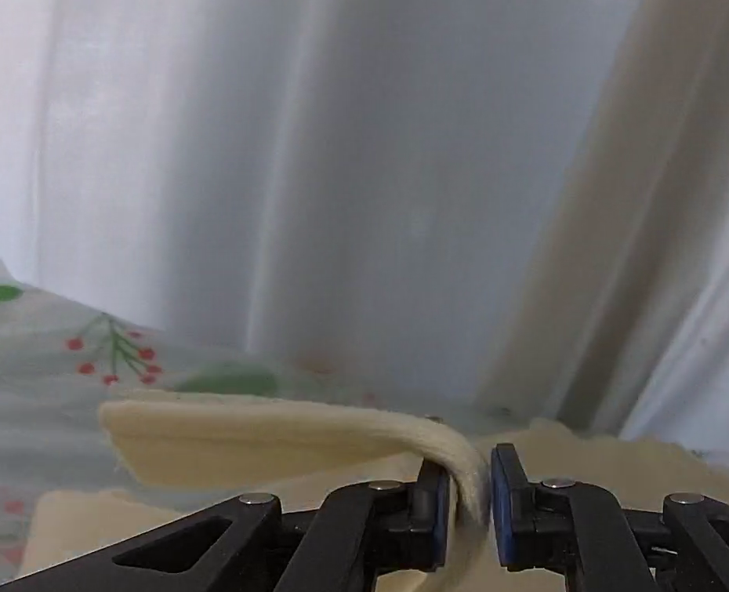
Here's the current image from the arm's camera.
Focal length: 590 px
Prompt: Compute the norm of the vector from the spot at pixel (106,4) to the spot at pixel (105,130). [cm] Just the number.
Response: 9.5

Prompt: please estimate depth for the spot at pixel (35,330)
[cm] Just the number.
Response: 38.4

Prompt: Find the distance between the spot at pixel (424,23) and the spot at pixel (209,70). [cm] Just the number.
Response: 14.8

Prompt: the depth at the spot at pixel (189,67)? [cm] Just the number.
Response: 37.5

